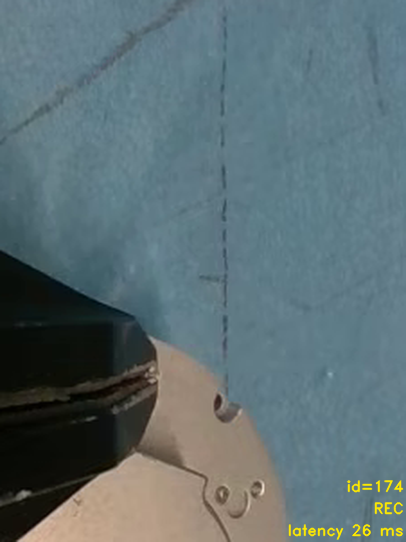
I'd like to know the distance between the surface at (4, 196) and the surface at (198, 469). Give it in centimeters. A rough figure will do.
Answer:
6 cm
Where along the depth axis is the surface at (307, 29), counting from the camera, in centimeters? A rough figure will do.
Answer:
15 cm
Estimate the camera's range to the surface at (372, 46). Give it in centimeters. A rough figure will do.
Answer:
16 cm
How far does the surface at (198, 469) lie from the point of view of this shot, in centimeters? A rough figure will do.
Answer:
11 cm
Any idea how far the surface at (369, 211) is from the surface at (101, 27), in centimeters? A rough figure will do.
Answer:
8 cm
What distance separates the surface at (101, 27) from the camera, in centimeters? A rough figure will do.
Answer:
12 cm
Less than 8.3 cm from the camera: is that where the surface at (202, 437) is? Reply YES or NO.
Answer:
NO
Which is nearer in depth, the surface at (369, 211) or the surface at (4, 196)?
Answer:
the surface at (4, 196)
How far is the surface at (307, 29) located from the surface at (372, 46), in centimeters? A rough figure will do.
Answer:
2 cm
